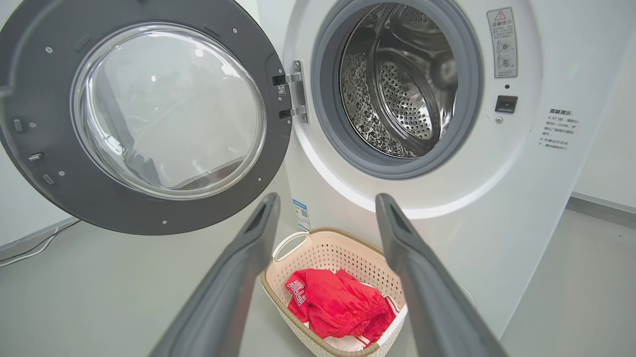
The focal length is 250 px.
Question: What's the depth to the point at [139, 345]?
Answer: 55.3cm

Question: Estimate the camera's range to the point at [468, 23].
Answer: 29.9cm

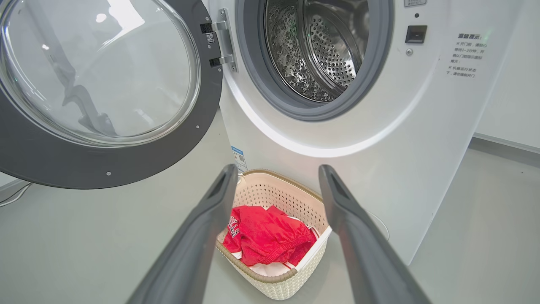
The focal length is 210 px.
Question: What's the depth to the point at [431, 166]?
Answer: 30.9cm

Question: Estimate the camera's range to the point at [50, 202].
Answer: 83.7cm

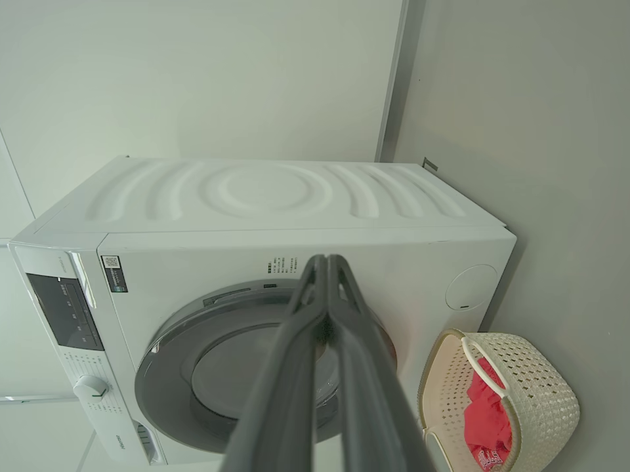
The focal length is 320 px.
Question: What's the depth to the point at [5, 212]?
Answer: 101.4cm

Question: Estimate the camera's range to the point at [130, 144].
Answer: 95.4cm

